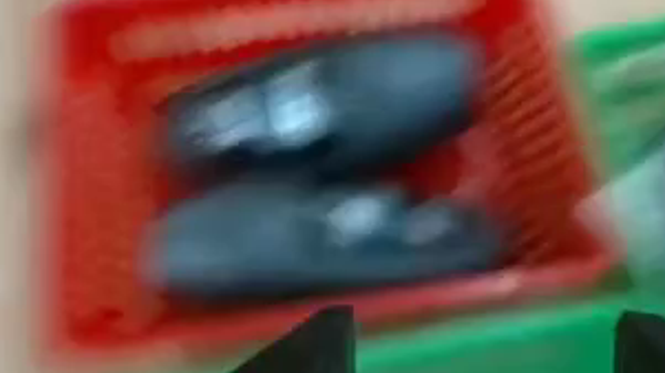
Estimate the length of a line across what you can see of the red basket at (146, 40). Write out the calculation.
Real size ≈ 15.0 cm
Edge pixels: (48, 188), (573, 118)
Size in the image = sqrt((573 - 48)^2 + (188 - 118)^2) = 530 px
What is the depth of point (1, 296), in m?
0.239
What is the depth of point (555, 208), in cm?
22.5
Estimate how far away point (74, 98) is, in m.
0.212
